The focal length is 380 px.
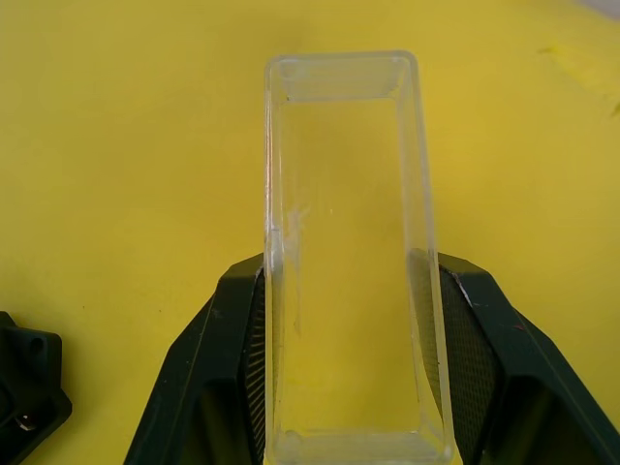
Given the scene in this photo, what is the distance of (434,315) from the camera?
7.9cm

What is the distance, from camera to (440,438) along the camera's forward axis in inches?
2.90

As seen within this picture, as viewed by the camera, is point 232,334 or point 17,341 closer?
point 232,334

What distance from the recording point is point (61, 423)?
13.0 centimetres

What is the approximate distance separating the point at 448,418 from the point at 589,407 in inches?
0.98

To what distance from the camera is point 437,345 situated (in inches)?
3.05

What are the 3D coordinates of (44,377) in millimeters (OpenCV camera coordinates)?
(-91, 50, 127)

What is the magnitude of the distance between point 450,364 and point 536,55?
0.563 ft

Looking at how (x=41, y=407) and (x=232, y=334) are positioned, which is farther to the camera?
(x=41, y=407)

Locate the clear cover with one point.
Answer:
[344, 243]

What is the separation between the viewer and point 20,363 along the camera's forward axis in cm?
12.6

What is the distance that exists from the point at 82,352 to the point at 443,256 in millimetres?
132

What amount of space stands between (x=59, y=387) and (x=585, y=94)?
0.249 m

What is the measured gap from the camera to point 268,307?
78 mm

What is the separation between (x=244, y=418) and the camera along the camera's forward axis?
0.063 meters

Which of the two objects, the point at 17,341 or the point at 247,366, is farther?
the point at 17,341

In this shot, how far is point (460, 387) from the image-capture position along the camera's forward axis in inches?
2.79

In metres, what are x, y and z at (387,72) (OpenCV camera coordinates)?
(0.022, -0.045, 0.106)
